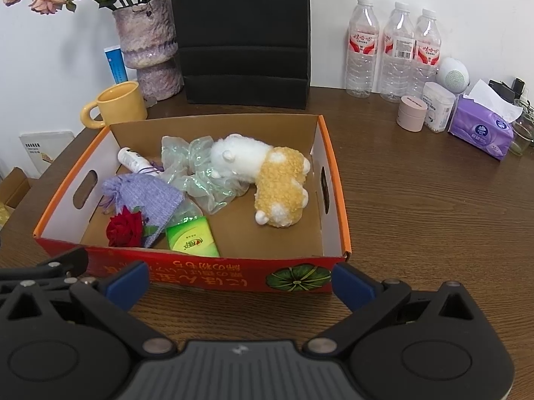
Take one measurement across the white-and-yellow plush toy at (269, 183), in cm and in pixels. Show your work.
Real size ≈ 11.9 cm
Edge pixels: (212, 169), (308, 194)
Size in the image = √((308 − 212)² + (194 − 169)²) = 99 px
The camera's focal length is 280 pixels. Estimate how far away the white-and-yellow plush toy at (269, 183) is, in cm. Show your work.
Depth = focal length × real size / size in the image = 280 × 11.9 / 99 = 33.7 cm
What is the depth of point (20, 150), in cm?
108.1
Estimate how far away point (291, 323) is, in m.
0.25
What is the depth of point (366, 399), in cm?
3.6
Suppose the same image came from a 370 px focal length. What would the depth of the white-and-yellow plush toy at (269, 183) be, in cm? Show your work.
Depth = focal length × real size / size in the image = 370 × 11.9 / 99 = 44.5 cm
